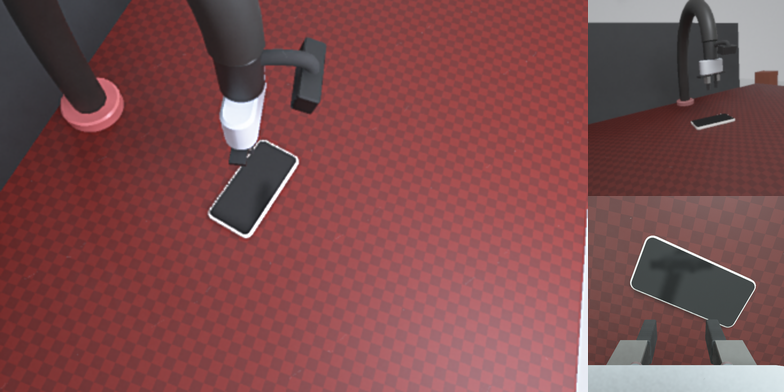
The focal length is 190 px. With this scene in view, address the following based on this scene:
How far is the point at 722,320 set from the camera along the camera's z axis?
24.4 cm

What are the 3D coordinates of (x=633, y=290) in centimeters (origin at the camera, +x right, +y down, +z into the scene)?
(-6.8, -0.5, 23.7)

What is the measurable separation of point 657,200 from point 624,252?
0.231ft

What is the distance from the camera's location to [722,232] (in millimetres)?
218

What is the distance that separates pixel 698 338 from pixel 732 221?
0.158m

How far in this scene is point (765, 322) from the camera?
25.6 centimetres

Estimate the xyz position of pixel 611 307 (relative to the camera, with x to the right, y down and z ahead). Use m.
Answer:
(-0.099, 0.017, 0.243)

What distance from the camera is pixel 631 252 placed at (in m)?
0.222

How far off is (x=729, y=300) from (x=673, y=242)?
100 millimetres

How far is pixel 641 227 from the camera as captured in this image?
214 mm

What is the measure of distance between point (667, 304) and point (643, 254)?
70mm

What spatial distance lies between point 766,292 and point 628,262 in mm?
178

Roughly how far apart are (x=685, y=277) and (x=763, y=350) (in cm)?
15.7

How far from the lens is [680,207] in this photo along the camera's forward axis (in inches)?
8.21

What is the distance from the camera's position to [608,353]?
266 millimetres

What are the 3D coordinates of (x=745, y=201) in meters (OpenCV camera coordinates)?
(0.066, -0.103, 0.208)

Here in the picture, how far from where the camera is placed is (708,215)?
0.695ft

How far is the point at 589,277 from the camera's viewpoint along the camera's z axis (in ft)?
0.755
